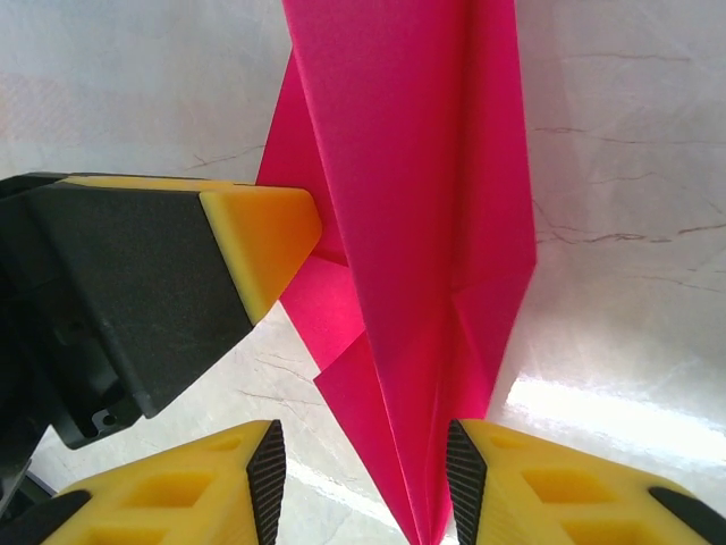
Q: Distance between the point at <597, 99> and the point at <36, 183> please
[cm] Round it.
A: 14 cm.
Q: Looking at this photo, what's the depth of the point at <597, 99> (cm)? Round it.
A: 10 cm.
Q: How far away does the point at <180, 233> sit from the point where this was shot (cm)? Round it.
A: 10 cm.
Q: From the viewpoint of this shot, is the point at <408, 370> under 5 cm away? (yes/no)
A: No.
